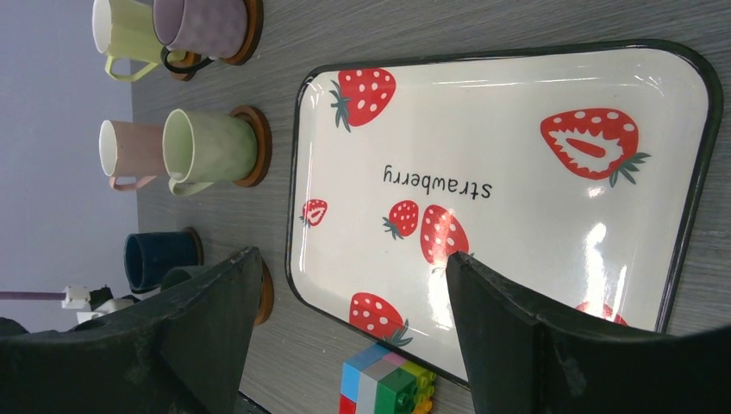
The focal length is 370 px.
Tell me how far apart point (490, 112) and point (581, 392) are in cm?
26.2

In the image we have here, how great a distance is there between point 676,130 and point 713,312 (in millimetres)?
109

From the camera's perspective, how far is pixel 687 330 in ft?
0.736

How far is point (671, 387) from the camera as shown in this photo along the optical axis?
47mm

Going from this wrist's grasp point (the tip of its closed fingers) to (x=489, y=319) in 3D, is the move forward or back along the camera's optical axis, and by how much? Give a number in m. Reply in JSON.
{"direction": "back", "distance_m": 0.048}

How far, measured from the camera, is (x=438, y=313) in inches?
13.15

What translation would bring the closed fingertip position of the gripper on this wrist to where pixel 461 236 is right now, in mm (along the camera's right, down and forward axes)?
(88, 3, 166)

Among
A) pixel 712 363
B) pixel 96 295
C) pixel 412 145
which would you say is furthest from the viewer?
pixel 96 295

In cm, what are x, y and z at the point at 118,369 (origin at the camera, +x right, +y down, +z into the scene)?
(-4.0, 2.6, 6.1)

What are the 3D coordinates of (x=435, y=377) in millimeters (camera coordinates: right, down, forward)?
(69, 153, 343)

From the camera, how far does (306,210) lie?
43.7 cm

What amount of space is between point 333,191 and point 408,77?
5.64 inches

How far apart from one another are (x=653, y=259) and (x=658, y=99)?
9.7 centimetres

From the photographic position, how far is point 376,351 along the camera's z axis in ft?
1.157

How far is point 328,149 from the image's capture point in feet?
1.342

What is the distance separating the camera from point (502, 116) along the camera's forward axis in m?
0.285

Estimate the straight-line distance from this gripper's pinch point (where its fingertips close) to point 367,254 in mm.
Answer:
237

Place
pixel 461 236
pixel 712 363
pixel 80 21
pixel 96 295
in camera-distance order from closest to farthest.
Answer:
pixel 712 363
pixel 461 236
pixel 96 295
pixel 80 21

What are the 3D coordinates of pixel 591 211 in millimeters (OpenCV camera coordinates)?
(156, 0, 251)

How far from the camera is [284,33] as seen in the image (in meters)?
0.449

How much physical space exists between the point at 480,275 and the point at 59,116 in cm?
92.5

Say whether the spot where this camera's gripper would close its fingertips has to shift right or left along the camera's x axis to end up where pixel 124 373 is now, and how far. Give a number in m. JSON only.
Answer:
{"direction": "left", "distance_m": 0.037}

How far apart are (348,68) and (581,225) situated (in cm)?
25.2

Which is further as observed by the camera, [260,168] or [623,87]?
[260,168]

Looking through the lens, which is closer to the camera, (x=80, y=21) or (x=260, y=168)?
(x=260, y=168)

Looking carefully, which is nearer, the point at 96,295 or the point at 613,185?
the point at 613,185

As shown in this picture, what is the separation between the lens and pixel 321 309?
0.421 metres
